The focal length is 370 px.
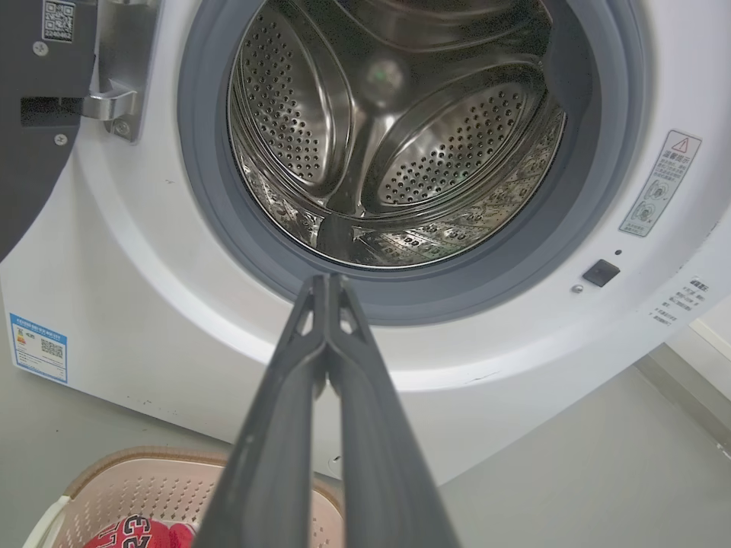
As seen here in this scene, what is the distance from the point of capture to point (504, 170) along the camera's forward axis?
0.673 metres

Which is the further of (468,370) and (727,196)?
(468,370)

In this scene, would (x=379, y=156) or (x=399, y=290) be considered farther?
(x=379, y=156)

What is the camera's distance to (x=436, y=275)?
409 mm

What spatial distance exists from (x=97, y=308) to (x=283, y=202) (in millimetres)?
379

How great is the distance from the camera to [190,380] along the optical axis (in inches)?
17.11

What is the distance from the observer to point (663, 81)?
0.252 metres

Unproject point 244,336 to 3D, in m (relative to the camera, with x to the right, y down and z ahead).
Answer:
(-0.133, 0.068, 0.403)

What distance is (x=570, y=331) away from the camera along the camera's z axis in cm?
37.8

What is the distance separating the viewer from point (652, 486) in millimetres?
970

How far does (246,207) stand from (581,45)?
30.0 centimetres

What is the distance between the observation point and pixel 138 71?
0.829 ft

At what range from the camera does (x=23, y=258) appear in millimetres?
338

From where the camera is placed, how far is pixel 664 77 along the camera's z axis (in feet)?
0.823

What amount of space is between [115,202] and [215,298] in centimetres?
13.0

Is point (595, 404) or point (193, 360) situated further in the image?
point (595, 404)

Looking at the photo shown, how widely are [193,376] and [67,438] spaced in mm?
204

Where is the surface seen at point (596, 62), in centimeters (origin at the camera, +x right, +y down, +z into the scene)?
(15.0, -13.8, 24.7)

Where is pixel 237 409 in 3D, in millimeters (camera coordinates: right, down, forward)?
(-163, 171, 466)

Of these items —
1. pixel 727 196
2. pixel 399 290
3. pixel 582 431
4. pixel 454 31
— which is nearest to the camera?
pixel 727 196

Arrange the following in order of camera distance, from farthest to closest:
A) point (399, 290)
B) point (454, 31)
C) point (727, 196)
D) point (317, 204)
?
point (317, 204) → point (454, 31) → point (399, 290) → point (727, 196)

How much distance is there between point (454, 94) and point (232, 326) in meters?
0.503

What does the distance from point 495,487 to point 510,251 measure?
1.901 feet
